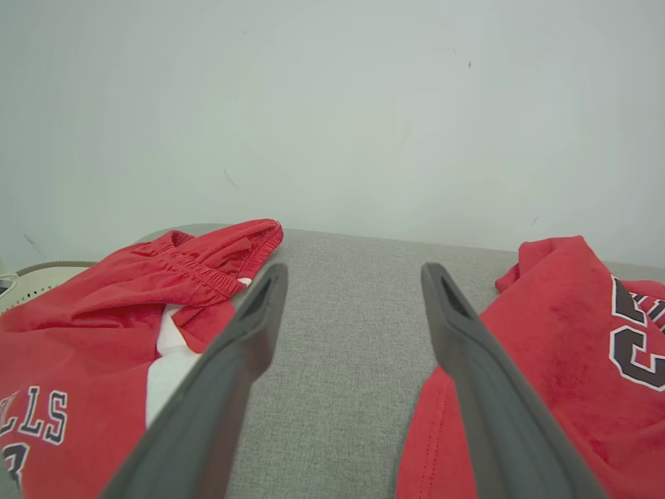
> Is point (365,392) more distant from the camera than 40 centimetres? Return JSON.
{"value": false}
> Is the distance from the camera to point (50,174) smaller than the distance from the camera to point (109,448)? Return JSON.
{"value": false}
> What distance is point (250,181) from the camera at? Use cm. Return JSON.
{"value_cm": 61.1}
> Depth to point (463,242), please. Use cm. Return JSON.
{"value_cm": 62.2}
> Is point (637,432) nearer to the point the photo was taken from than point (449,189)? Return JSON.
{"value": true}
